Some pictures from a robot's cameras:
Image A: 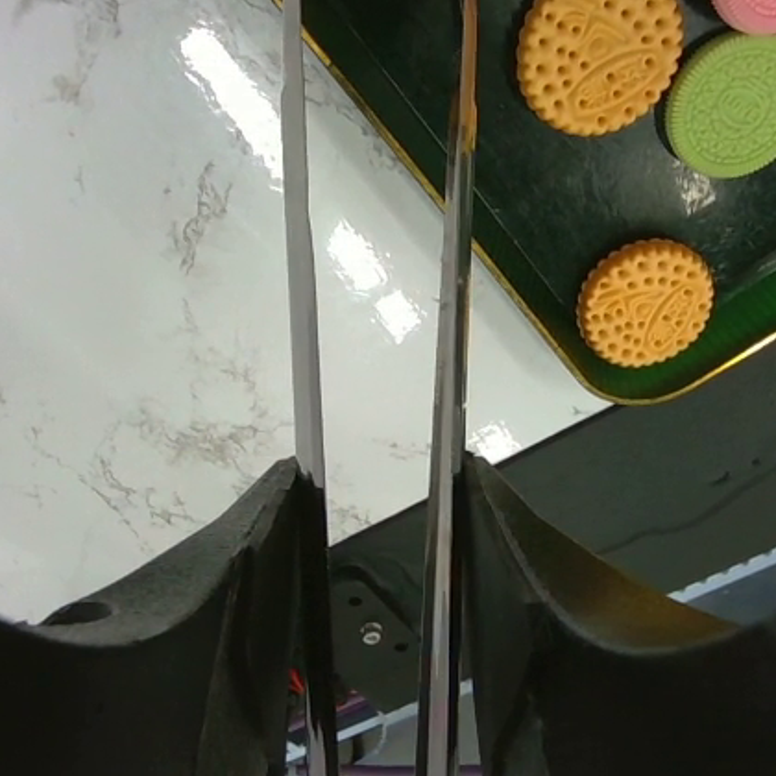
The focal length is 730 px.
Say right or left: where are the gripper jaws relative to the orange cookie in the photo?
Left.
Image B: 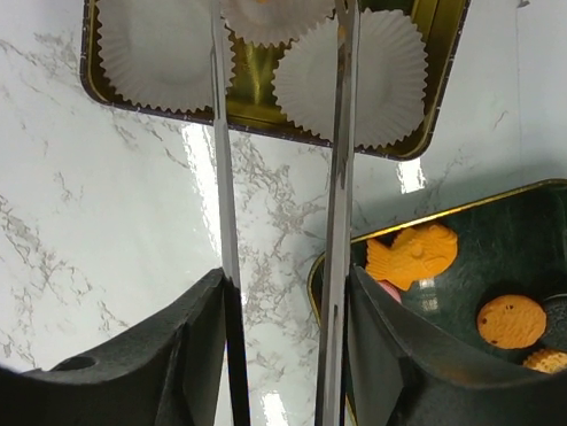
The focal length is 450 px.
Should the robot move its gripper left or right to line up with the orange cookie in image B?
Right.
